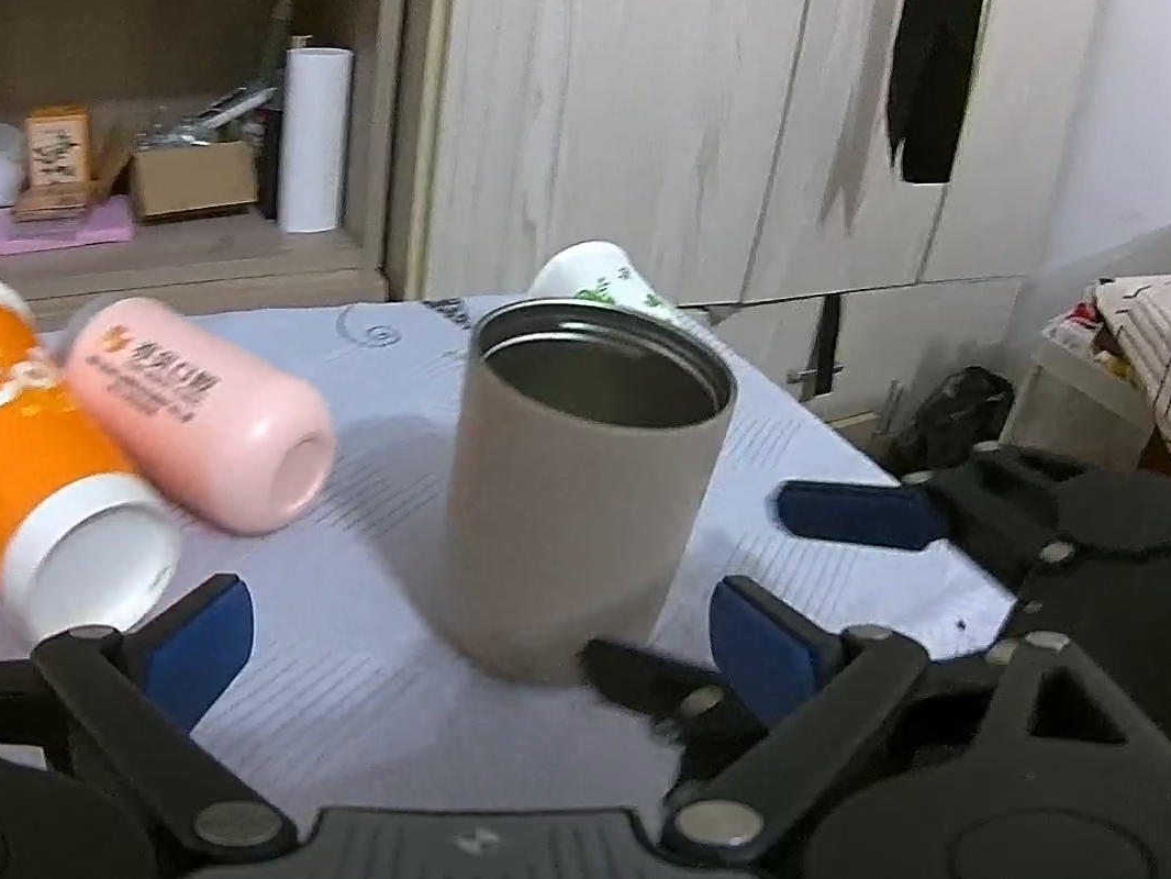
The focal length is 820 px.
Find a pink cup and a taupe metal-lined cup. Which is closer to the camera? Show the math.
Pink cup: pixel (233, 437), depth ≈ 25.8 cm
Taupe metal-lined cup: pixel (545, 453), depth ≈ 19.7 cm
Depths: 19.7 < 25.8
Closer: taupe metal-lined cup
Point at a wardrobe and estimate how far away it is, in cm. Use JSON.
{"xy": [648, 51], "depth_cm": 66.4}
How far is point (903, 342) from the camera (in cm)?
107.5
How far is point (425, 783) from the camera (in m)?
0.207
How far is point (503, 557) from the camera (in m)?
0.220
